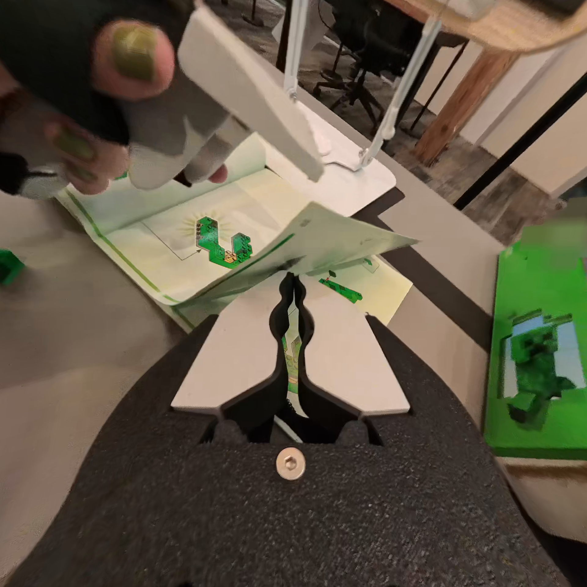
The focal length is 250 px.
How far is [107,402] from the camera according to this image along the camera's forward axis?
0.13 meters

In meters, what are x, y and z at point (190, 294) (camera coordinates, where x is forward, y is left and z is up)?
(0.169, 0.071, -0.001)

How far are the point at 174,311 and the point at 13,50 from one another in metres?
0.12

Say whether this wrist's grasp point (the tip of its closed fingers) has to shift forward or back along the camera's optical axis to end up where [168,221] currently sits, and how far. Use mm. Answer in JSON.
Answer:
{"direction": "forward", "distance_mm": 49}

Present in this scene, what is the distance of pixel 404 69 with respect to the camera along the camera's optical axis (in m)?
1.80

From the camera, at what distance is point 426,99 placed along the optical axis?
9.653 feet

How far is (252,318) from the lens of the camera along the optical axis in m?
0.09

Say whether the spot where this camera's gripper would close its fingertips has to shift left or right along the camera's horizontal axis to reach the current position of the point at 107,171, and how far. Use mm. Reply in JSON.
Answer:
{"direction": "left", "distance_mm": 90}

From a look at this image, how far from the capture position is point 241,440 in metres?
0.06

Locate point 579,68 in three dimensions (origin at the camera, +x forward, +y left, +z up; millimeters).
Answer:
(2116, -2461, 1938)

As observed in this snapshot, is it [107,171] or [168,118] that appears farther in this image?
[107,171]

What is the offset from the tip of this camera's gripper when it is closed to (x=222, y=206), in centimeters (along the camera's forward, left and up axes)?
(7.4, 6.3, 6.8)

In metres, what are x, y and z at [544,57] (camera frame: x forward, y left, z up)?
(2.161, -2.204, 2.067)

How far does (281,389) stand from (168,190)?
0.626 feet

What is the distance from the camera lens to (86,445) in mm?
117

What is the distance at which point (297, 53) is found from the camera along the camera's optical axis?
0.960 ft

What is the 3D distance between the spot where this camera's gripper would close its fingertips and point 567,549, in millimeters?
244

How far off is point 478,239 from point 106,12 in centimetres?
39.4

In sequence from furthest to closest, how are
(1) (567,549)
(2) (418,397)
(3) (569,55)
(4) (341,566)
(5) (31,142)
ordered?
(3) (569,55), (1) (567,549), (5) (31,142), (2) (418,397), (4) (341,566)

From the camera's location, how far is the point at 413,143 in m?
2.25

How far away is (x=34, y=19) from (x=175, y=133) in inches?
1.43

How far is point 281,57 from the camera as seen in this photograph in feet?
6.06

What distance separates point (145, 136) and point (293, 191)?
0.19 m

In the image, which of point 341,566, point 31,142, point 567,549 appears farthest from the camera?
point 567,549

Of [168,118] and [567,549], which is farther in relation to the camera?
[567,549]

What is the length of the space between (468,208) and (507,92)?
1.59 m

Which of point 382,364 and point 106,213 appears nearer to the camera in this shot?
point 382,364
